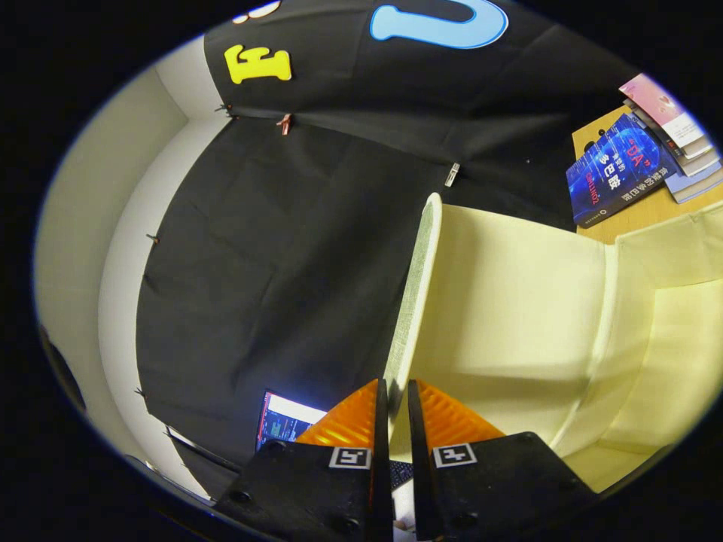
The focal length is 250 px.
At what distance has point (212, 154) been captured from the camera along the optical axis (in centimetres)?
95.8

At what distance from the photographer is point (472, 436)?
0.070 meters

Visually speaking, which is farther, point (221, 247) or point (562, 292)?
point (221, 247)

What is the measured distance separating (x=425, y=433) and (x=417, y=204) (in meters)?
0.860

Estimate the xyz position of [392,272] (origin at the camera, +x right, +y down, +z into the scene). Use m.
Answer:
(0.101, 0.004, 0.804)

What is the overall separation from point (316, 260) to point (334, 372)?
0.434 meters

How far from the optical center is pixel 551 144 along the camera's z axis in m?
0.535

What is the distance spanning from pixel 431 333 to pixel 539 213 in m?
0.908

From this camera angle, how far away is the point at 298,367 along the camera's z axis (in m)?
0.772

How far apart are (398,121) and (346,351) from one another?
0.972 m

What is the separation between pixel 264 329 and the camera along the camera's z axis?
79.0 centimetres

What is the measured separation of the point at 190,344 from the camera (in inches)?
31.59

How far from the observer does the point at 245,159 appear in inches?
36.65

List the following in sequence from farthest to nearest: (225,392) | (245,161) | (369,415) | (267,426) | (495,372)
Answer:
(245,161) > (225,392) > (267,426) > (495,372) > (369,415)

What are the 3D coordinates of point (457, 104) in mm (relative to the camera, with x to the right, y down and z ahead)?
(278, -627, 576)

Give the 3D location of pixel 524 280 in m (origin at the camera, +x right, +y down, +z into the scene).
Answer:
(0.129, 0.008, 0.166)

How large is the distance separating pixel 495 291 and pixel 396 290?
62.5cm

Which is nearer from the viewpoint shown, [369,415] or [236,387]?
[369,415]

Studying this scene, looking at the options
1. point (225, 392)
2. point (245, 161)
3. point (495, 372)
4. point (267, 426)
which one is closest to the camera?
point (495, 372)

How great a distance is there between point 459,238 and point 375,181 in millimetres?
777

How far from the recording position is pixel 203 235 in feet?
2.880

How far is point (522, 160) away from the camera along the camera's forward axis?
2.193ft

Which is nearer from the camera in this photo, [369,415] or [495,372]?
[369,415]
